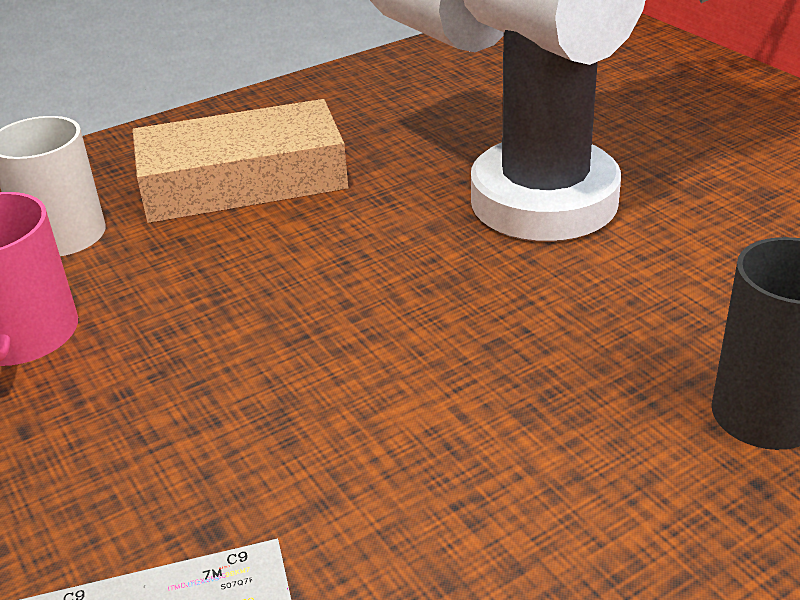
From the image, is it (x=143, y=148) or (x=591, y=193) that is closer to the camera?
(x=591, y=193)

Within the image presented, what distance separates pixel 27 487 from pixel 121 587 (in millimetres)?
297

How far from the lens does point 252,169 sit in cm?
86.3

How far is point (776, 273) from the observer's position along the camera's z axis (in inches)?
24.46

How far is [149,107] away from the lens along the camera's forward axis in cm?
260.5

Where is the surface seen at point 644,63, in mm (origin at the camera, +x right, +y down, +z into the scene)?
(258, -249, 1076)

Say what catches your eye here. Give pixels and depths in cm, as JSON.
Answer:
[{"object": "box", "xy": [238, 160], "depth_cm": 85.5}]

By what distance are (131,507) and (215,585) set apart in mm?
269

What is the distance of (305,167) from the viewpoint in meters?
0.88

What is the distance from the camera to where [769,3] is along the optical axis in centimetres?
102.9

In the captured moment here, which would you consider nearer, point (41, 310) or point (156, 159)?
point (41, 310)

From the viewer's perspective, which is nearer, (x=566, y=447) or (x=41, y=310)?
(x=566, y=447)

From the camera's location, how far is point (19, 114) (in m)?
2.61

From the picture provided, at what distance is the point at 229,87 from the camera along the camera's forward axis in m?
2.68

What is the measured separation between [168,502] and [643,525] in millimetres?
280

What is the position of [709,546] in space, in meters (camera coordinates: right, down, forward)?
(0.172, 0.137, 0.567)

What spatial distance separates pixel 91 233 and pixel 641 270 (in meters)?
0.45

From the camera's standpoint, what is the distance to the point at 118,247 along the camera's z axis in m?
0.84
